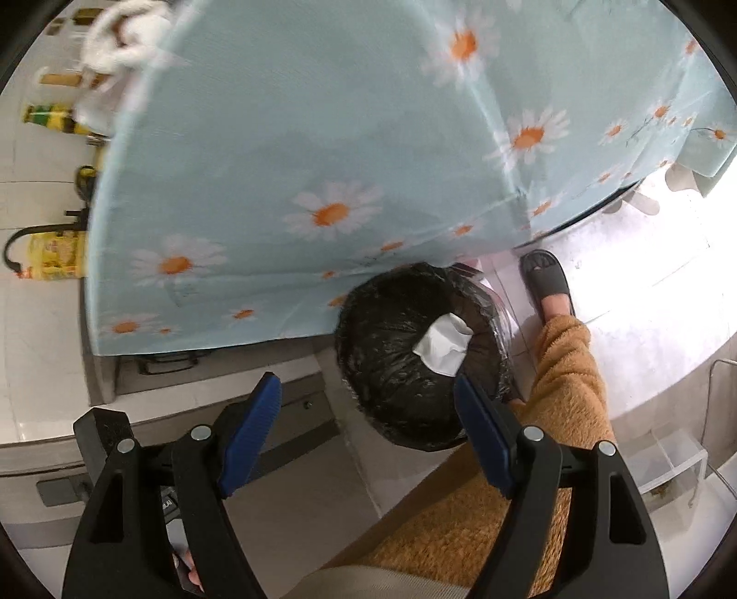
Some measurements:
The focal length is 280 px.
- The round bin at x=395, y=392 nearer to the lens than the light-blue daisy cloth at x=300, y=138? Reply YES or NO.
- NO
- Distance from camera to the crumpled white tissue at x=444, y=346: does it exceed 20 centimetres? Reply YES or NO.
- YES
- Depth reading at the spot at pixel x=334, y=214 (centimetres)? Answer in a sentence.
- The spot at pixel x=334, y=214 appears at a camera distance of 15.9 centimetres.
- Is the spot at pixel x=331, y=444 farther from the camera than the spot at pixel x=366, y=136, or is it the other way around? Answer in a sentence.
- Between the spot at pixel x=366, y=136 and the spot at pixel x=331, y=444, the one that lies farther from the camera is the spot at pixel x=331, y=444.
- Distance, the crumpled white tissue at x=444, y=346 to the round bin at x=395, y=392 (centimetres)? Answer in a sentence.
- The segment joining the crumpled white tissue at x=444, y=346 and the round bin at x=395, y=392 has a length of 10.9 centimetres.
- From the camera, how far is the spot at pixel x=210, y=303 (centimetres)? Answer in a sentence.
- The depth of the spot at pixel x=210, y=303 is 21.9 centimetres.
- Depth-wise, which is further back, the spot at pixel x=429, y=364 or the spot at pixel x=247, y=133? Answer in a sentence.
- Between the spot at pixel x=429, y=364 and the spot at pixel x=247, y=133, the greater distance from the camera belongs to the spot at pixel x=429, y=364.
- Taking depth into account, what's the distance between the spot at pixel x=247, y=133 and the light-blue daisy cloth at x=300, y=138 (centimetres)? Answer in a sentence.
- A straight line from the spot at pixel x=247, y=133 to the light-blue daisy cloth at x=300, y=138 would be 2.1 centimetres long.
